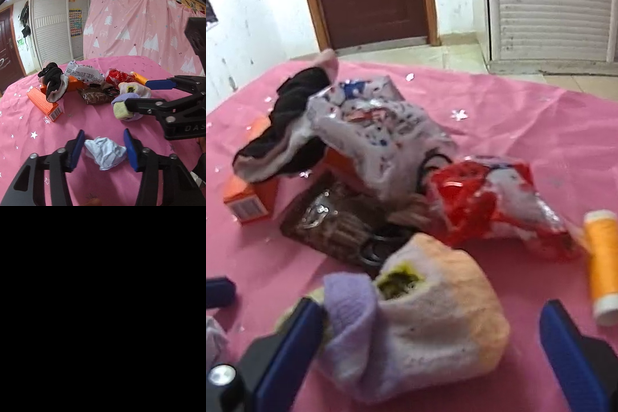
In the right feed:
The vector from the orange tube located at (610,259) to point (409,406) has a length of 105 mm.
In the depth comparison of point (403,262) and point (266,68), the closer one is point (403,262).
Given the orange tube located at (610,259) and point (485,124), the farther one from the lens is point (485,124).
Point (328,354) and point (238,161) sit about 126 mm from each other.
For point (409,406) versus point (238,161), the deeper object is point (238,161).
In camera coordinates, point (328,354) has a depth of 111 mm.
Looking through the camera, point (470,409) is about 113 mm away.
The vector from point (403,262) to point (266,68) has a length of 2535 mm.
